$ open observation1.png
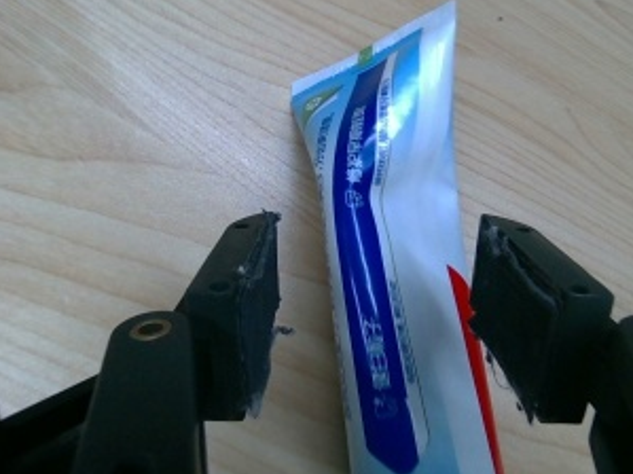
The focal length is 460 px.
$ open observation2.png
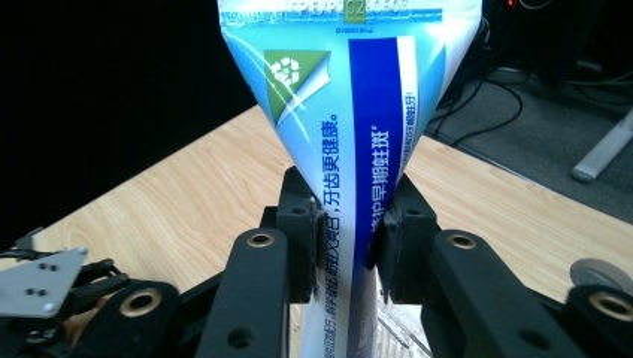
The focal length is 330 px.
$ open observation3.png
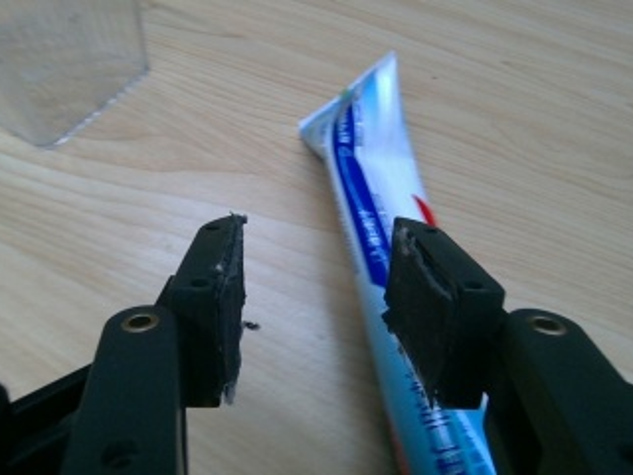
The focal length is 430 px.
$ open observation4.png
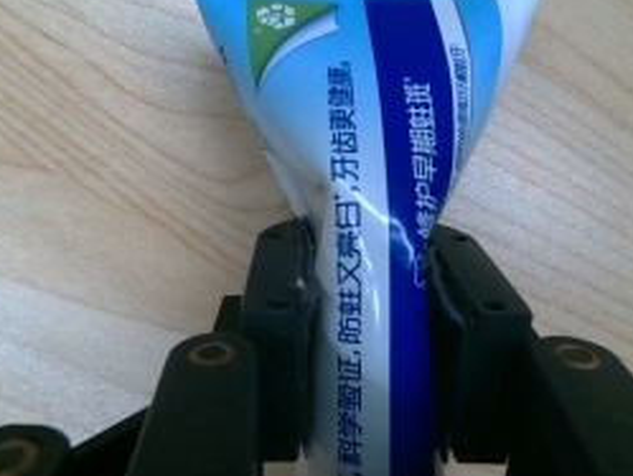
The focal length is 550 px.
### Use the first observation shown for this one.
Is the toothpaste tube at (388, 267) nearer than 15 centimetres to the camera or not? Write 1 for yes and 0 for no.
1

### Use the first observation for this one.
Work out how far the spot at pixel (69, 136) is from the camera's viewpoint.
14.1 centimetres.

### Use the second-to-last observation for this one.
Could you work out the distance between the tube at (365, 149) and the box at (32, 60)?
14.2 centimetres.

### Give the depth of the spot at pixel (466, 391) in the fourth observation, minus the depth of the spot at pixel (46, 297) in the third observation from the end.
-16.8 centimetres.

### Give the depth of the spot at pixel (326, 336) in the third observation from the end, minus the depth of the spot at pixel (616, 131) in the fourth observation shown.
-3.0 centimetres.

